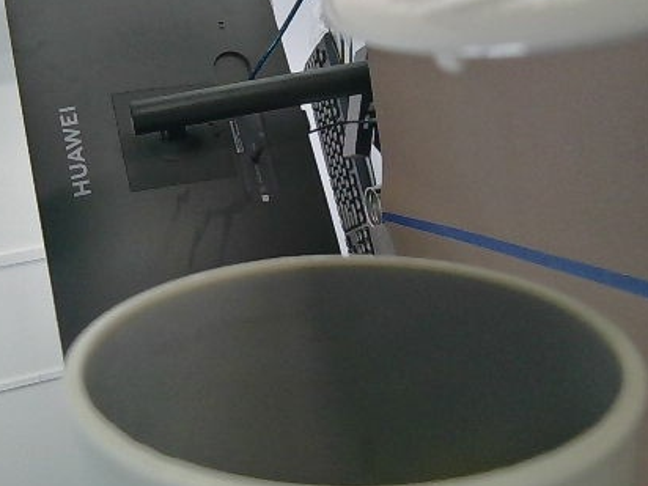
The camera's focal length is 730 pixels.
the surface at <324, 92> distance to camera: 782 mm
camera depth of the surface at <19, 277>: 2457 mm
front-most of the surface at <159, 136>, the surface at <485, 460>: The surface at <485, 460>
